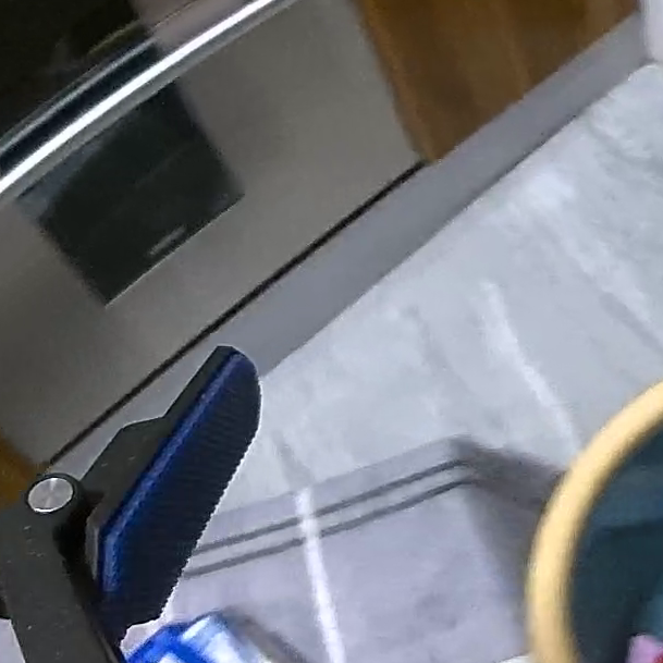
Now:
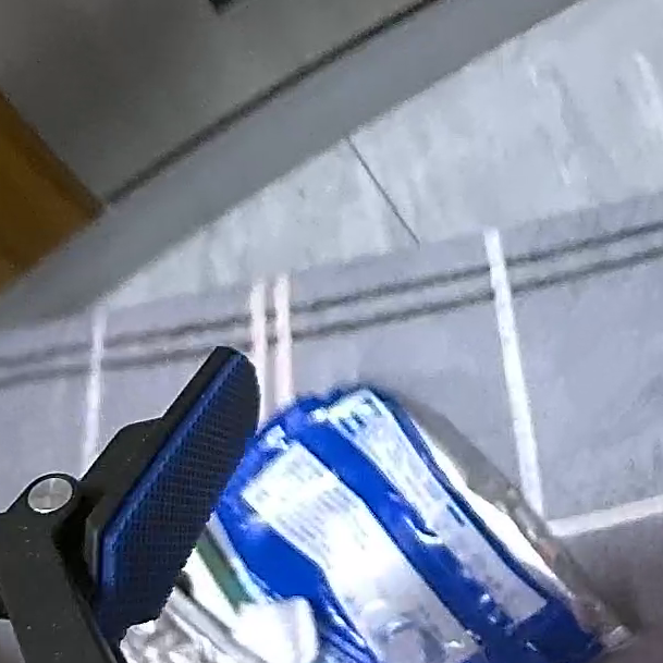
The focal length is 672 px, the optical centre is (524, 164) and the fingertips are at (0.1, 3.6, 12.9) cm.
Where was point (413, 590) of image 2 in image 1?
out of view
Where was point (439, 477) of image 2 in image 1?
out of view
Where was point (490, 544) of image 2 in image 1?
out of view
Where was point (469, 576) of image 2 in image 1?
out of view
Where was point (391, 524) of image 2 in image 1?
out of view
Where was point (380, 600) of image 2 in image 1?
out of view
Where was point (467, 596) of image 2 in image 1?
out of view
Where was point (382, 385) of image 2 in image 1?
[232, 611]
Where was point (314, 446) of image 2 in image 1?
[178, 657]
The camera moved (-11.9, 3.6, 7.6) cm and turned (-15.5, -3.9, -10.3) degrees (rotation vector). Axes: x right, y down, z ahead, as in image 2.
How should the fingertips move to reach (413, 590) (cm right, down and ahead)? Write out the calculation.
Match in image 1: out of view, so can't triangulate
Depth by eye ≈ 22.1 cm
Right of the camera ≈ -4.3 cm
Down from the camera ≈ 16.6 cm
From the fingertips = (right, down, depth) − fingertips = (-4.3, 16.6, 22.1) − (0.1, 3.6, 12.9) = (-4.4, 13.0, 9.2) cm
Would the fingertips close on that exact spot? no
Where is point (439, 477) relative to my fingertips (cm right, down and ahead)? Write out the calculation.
Match in image 1: out of view, so can't triangulate
Depth by eye ≈ 23.9 cm
Right of the camera ≈ -3.3 cm
Down from the camera ≈ 12.1 cm
From the fingertips = (right, down, depth) − fingertips = (-3.3, 12.1, 23.9) − (0.1, 3.6, 12.9) = (-3.4, 8.5, 11.0) cm
Would the fingertips close on that exact spot? no
